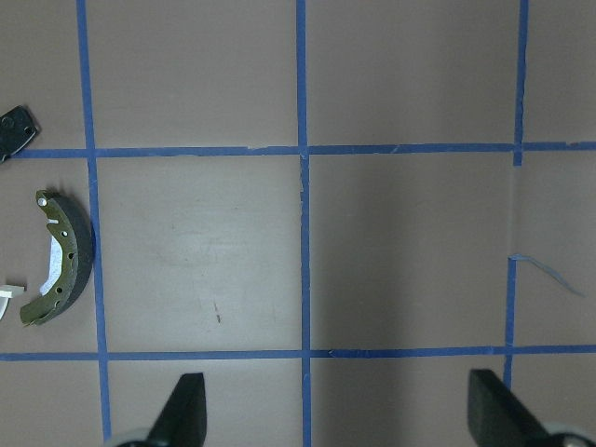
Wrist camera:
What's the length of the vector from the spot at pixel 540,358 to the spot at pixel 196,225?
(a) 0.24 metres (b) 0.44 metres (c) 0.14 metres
b
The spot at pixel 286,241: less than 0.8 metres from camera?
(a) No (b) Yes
b
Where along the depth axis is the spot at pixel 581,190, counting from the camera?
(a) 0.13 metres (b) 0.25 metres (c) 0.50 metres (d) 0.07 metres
c
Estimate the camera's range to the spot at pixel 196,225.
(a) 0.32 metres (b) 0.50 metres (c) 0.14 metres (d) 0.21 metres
b
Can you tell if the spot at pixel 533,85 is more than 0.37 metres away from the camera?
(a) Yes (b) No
a
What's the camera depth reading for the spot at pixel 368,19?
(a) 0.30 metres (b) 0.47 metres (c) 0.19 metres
b
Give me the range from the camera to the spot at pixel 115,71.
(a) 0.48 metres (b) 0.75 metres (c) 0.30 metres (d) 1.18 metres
a
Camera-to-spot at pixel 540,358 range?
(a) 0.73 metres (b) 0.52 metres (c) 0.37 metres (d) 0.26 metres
b
